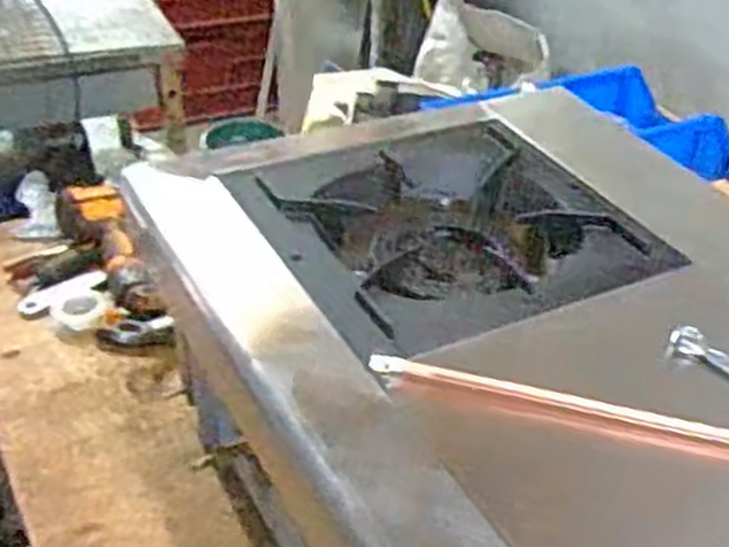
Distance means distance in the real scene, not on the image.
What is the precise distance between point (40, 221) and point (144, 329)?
13.38 inches

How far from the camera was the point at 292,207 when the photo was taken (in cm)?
80.5

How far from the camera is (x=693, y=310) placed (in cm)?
65.8

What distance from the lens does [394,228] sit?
0.81 m

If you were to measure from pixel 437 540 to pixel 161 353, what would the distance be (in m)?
0.66

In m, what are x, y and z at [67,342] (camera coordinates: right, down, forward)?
(-0.339, 0.083, 1.148)

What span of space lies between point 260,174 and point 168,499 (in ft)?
1.10

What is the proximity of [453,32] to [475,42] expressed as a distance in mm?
77

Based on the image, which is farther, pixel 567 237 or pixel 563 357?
pixel 567 237

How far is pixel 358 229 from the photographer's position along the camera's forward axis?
0.80 meters

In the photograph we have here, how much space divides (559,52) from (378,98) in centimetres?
39.0

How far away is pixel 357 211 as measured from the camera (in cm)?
81.9

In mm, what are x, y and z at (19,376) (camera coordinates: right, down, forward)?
(-375, 116, 1098)

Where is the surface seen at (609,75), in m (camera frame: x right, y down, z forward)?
(0.400, -0.321, 1.470)

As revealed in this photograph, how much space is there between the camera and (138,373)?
109.9 centimetres

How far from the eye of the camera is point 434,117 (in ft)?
3.23

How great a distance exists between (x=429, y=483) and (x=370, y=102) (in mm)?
1454

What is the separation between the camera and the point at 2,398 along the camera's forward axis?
106.9 cm

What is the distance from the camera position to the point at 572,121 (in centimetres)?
99.6
